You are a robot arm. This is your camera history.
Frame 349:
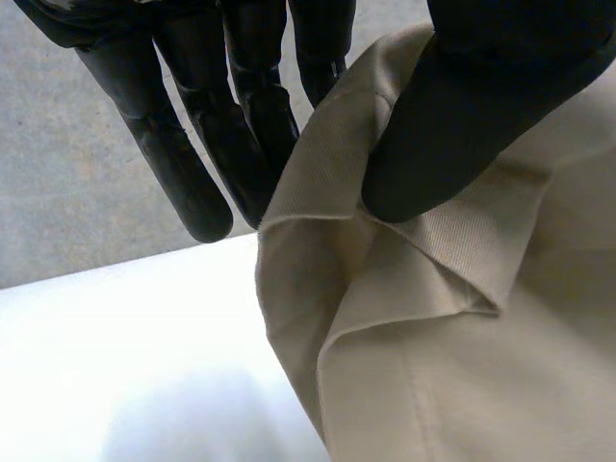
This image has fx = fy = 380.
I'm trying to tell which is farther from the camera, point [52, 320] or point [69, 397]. point [52, 320]
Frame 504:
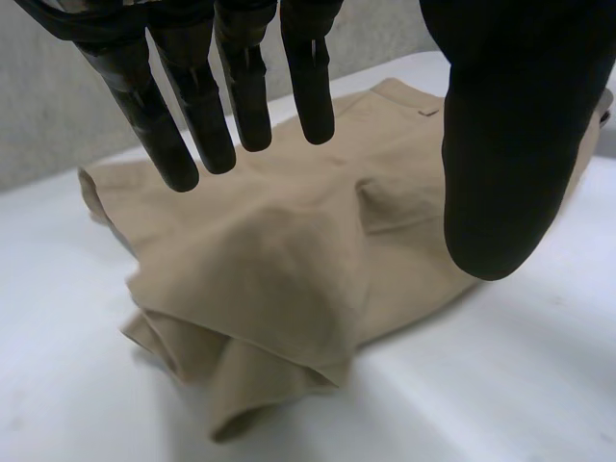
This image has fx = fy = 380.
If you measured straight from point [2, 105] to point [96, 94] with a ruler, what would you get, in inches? around 5.5 inches
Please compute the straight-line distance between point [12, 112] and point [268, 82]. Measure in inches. around 18.3 inches
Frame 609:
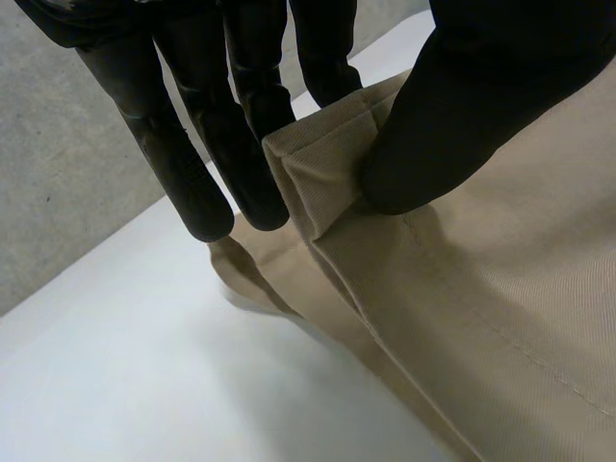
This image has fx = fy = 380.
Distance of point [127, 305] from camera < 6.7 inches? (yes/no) no
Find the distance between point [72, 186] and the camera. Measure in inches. around 23.0 inches
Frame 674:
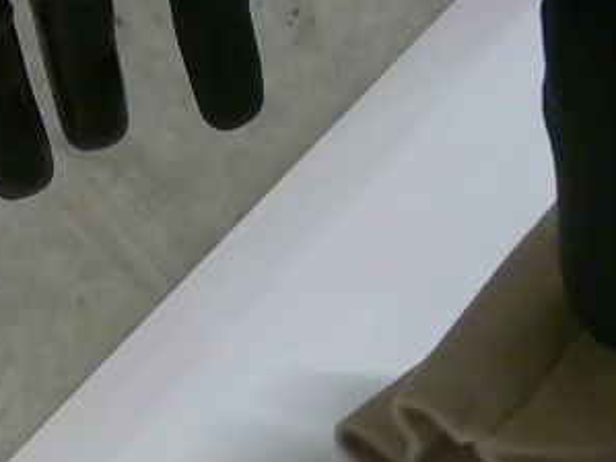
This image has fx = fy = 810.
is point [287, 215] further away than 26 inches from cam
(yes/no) no
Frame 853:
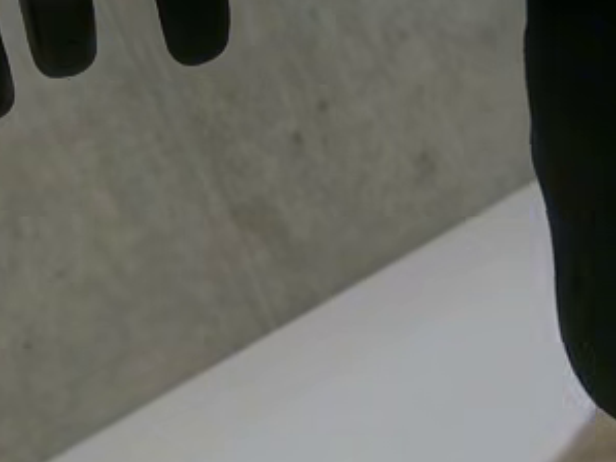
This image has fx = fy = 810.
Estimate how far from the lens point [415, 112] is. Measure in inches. around 32.5 inches
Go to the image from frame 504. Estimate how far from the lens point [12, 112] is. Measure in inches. around 24.4 inches
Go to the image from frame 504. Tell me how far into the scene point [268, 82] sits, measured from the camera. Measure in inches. around 32.3 inches
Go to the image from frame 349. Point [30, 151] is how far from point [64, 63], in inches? around 5.0 inches
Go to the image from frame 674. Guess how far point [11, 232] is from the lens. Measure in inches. around 19.0 inches
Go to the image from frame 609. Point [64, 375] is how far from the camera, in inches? around 14.4 inches
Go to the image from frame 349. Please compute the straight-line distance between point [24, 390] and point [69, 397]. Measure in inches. around 2.0 inches
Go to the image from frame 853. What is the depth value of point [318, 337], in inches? around 28.1 inches
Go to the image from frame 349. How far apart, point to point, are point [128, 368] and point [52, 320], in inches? around 6.4 inches
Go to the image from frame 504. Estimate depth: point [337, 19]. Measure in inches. around 33.2 inches
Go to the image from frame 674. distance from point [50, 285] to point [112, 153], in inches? around 3.8 inches
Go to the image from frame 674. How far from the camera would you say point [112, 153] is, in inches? around 20.6 inches
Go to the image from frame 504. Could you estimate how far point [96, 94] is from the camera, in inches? around 26.3 inches
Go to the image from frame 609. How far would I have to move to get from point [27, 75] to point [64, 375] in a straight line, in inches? around 16.7 inches
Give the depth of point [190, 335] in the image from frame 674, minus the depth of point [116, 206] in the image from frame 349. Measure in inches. -5.2 inches
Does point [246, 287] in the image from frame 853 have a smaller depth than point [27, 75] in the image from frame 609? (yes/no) no
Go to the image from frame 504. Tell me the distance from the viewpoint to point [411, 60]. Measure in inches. around 37.2 inches
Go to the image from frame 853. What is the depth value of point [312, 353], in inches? around 26.8 inches
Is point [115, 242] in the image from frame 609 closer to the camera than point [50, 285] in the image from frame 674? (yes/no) no
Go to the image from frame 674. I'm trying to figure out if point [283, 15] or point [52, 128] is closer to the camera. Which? point [52, 128]
